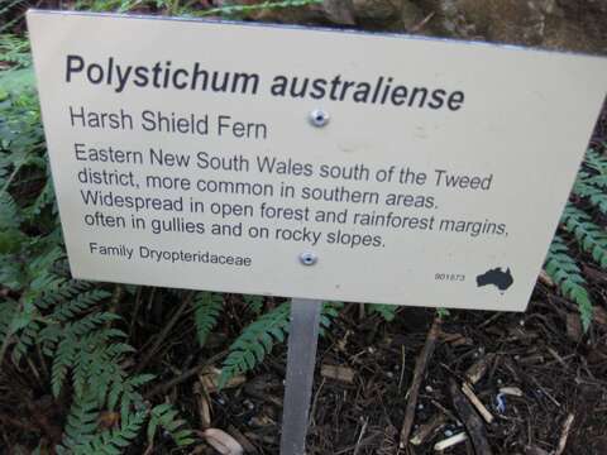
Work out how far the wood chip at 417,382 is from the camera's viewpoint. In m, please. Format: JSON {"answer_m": 0.42}
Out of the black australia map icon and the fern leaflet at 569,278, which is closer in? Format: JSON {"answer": "black australia map icon"}
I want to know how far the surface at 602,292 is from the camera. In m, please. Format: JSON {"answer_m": 0.46}
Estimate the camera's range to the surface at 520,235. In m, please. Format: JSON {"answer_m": 0.31}
